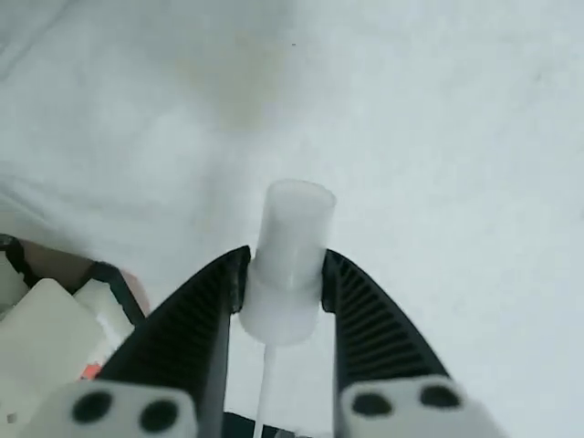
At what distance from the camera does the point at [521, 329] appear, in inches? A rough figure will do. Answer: 8 inches
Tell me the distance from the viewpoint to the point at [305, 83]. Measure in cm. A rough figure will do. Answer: 16 centimetres
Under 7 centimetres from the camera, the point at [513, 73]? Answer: No
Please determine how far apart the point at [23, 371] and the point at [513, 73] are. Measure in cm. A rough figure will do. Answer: 23 centimetres
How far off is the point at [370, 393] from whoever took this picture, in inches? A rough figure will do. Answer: 3 inches
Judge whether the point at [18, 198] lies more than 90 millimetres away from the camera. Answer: Yes
